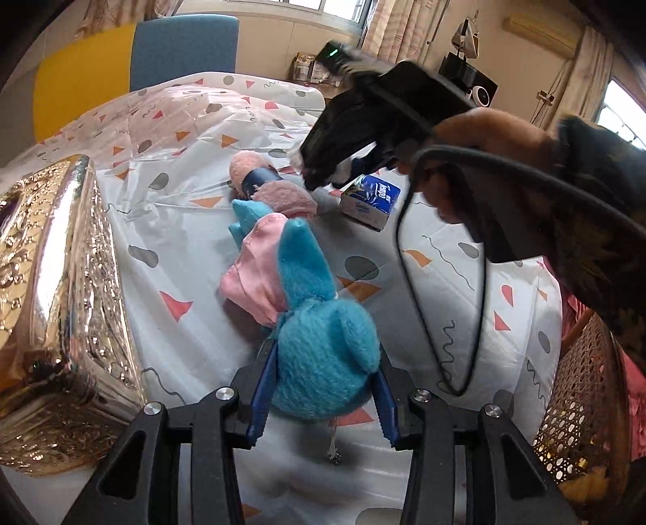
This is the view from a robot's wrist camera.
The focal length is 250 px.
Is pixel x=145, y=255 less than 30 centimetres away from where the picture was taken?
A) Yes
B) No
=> A
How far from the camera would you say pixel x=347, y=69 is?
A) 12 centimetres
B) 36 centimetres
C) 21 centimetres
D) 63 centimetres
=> A
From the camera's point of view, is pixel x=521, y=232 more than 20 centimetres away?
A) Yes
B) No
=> B
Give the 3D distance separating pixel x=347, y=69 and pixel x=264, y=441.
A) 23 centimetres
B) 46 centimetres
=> A
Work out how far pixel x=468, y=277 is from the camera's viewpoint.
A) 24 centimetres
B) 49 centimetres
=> A
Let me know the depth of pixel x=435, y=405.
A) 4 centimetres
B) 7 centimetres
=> B
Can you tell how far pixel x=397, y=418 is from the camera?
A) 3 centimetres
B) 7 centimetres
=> B
